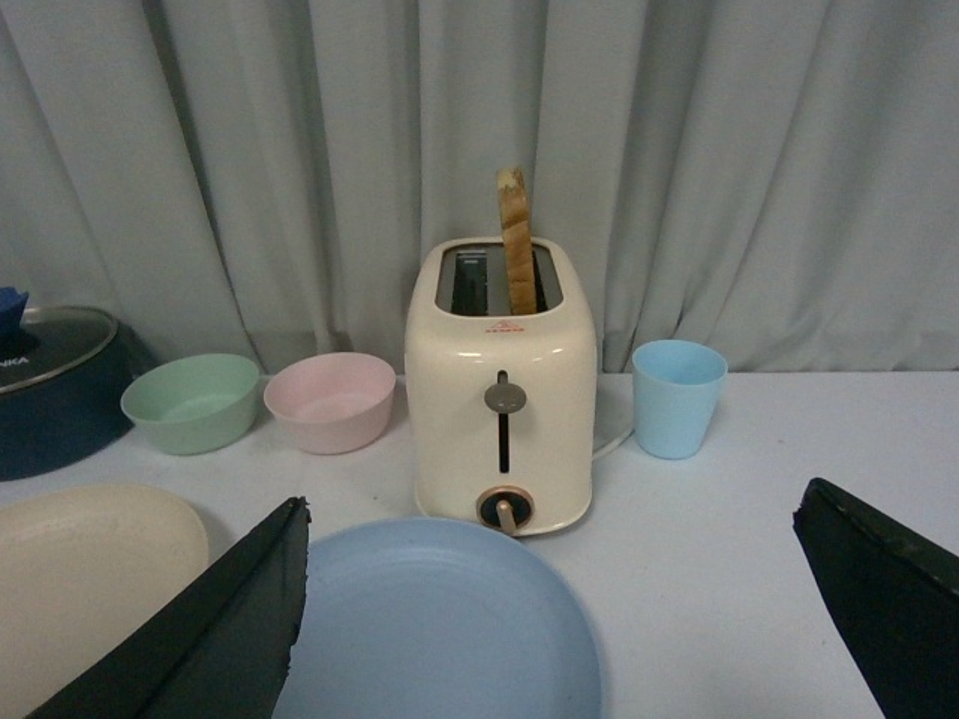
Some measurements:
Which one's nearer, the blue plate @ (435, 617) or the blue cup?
The blue plate.

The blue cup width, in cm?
6 centimeters.

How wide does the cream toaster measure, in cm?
12 centimeters.

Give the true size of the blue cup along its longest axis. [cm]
10 centimeters.

